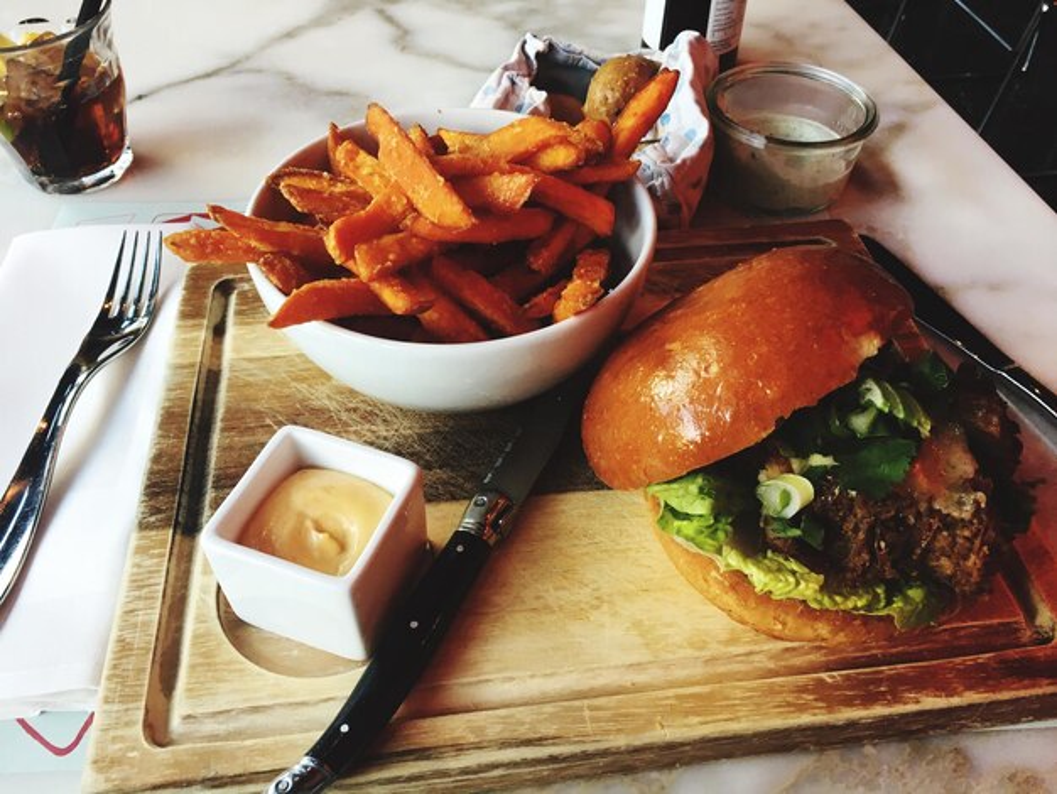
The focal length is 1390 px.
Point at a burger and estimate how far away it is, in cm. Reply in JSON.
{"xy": [811, 450], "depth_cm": 43.6}
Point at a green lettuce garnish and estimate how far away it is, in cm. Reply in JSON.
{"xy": [775, 571], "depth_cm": 42.4}
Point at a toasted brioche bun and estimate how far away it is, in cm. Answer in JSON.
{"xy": [737, 362], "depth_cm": 42.3}
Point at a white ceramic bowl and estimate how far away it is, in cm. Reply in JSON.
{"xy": [468, 360], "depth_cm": 44.0}
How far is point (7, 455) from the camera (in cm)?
49.0
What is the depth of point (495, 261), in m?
0.478
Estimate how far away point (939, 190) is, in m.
0.645
